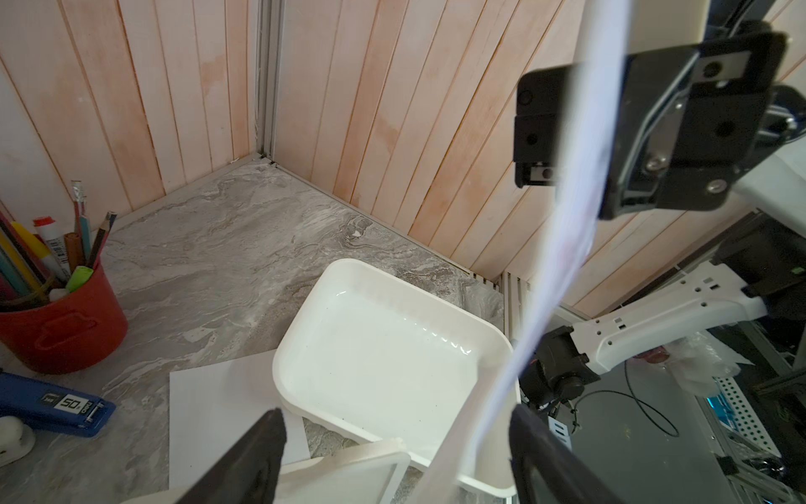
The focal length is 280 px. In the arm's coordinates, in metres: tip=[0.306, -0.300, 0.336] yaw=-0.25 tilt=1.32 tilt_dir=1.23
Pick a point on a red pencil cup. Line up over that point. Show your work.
Red pencil cup: pixel (63, 337)
Going straight down, the gripper lands at: (334, 494)
Gap right in the picture: about -0.270 m
Gap up in the picture: about 0.122 m
Picture right, in the arm's axes = (cos(yaw), sin(yaw)) = (cos(-0.25), sin(-0.25)) = (0.969, -0.247)
Picture up, in the arm's axes = (-sin(yaw), cos(yaw)) = (0.247, 0.969)
Move = gap right * picture right + gap up * picture up = -0.270 * (0.969, -0.247) + 0.122 * (0.247, 0.969) = (-0.231, 0.185) m
Goal = tip + move = (0.306, -0.300) + (-0.231, 0.185) = (0.075, -0.115) m
Length of the move = sqrt((-0.231)^2 + 0.185^2) = 0.296 m
Lined up already (within 0.02 m)? 0.296 >= 0.02, so no
